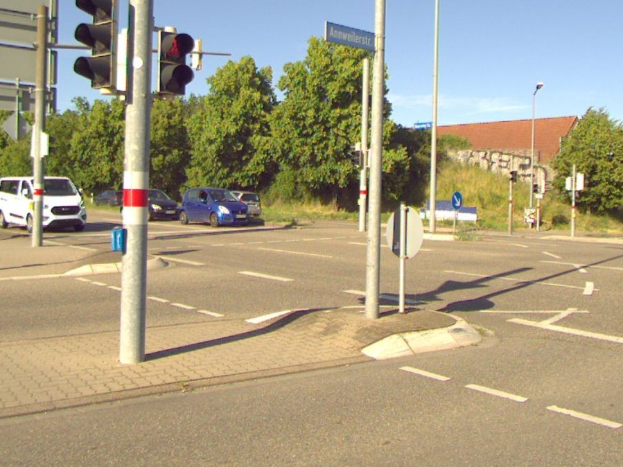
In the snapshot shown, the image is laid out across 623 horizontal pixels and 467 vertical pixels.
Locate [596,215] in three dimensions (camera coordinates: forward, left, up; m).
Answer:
(46.61, -18.47, 1.25)

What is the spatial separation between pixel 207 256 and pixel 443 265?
4.95m

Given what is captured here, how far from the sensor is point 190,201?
28362mm

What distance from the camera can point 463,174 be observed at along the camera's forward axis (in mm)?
49814

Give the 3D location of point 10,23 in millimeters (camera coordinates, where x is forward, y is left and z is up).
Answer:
(17258, 8048, 5367)

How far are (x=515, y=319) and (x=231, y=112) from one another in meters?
45.7

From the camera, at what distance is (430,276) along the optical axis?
1222cm

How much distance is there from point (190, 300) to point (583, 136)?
40.9 meters

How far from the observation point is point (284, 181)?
52216mm

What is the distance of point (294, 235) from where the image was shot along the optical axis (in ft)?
67.3

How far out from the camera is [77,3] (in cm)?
558

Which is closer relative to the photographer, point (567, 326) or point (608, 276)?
point (567, 326)

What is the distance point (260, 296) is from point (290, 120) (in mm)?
36511

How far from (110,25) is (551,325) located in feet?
19.0

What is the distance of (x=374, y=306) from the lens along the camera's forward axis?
820 centimetres

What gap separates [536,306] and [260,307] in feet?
12.1

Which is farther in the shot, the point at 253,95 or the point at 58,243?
the point at 253,95

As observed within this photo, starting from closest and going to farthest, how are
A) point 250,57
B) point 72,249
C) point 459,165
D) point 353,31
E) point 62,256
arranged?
point 353,31 < point 62,256 < point 72,249 < point 459,165 < point 250,57

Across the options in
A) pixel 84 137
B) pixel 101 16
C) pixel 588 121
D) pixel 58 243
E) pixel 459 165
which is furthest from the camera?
pixel 84 137

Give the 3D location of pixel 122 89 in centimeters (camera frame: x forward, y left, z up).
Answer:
(577, 166, 120)

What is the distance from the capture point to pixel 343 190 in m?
51.3

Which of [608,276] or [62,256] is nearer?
[608,276]

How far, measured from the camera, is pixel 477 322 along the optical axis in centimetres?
834
